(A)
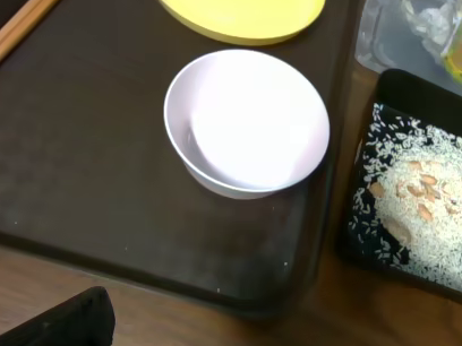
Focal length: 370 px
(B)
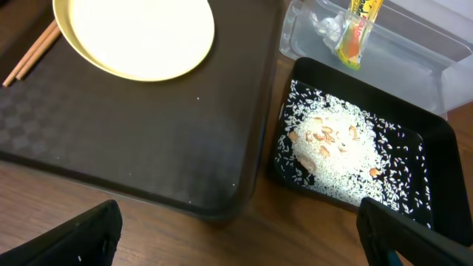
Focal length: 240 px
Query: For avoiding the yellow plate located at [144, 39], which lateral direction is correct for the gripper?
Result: right
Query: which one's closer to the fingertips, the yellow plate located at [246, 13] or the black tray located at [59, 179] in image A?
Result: the black tray
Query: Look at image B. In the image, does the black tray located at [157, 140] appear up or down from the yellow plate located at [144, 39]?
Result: down
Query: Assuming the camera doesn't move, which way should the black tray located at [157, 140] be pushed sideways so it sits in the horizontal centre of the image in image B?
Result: right
